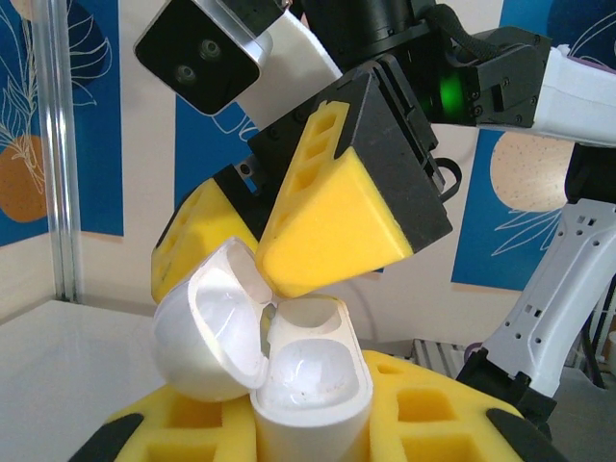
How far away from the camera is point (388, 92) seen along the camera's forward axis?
0.14m

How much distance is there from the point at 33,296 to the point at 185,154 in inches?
16.30

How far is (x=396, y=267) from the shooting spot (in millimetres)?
704

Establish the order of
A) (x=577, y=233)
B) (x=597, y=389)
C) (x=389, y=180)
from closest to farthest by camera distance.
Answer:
(x=389, y=180), (x=577, y=233), (x=597, y=389)

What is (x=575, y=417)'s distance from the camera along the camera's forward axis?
1.804ft

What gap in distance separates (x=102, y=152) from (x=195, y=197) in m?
0.69

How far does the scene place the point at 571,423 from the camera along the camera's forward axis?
0.54 m

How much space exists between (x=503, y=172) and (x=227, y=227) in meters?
0.61

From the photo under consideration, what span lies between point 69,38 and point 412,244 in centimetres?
84.1

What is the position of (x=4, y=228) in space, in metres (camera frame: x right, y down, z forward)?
(-0.536, -0.003, 0.660)

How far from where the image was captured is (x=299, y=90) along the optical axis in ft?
0.55

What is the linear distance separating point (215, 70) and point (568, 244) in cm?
38.6

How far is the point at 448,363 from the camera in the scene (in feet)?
2.15

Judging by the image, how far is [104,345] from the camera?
0.62m

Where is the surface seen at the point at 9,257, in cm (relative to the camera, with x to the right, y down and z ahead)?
(-54.0, 4.9, 67.6)

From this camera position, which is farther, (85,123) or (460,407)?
(85,123)

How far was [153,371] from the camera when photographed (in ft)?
1.86

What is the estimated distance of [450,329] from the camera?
0.72 meters

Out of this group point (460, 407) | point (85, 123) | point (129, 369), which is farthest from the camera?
point (85, 123)

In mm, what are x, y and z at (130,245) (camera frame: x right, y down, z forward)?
(-368, 32, 780)

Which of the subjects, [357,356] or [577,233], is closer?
[357,356]

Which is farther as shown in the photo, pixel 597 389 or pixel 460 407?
pixel 597 389

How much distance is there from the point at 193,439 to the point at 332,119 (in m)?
0.10
